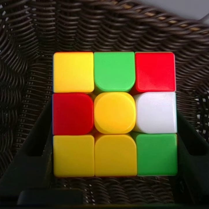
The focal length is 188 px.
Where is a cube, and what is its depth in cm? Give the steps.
Pixel: (114, 114)
Endpoints: (93, 113), (135, 113)
Span in the image = 135 - 93 = 42 px
True span ≈ 1.8 cm
Depth = focal length * true span / span in the image = 188 * 1.8 / 42 = 8.1 cm
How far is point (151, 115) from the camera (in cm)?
8.2
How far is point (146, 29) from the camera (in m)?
0.16
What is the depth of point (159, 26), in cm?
15.7
